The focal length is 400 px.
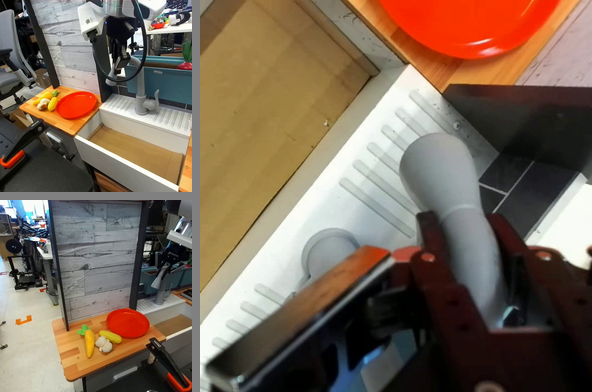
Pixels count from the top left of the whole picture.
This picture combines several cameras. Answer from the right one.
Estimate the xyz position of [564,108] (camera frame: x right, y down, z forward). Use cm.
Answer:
(8.7, -4.5, 20.6)

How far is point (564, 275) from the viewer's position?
4.37 inches

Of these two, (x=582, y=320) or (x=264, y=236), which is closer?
(x=582, y=320)

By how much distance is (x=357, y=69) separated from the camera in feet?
1.353

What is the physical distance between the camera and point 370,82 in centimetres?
41.1

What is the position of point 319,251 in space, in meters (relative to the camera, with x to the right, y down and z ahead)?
(-0.060, 0.044, 0.315)

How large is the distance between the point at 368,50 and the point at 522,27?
13.8cm

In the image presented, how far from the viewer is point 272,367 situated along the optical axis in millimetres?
81

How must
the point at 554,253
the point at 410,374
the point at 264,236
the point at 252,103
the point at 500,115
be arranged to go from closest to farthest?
the point at 410,374, the point at 554,253, the point at 500,115, the point at 264,236, the point at 252,103

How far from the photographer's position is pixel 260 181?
0.410 m

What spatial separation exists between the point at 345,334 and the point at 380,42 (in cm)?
28.2

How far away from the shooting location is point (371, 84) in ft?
1.317

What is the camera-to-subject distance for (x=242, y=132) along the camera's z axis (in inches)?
15.48

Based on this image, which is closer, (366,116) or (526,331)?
(526,331)

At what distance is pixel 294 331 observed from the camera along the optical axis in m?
0.091

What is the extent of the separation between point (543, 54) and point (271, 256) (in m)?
0.286

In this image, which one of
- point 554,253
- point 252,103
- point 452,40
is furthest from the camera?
point 252,103

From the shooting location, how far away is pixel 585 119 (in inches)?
7.87

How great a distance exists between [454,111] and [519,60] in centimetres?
7.3

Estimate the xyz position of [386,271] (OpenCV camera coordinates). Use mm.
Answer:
(-3, 22, 114)

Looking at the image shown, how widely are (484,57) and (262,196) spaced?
0.834 ft

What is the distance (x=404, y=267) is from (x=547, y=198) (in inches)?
7.32

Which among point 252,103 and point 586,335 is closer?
point 586,335
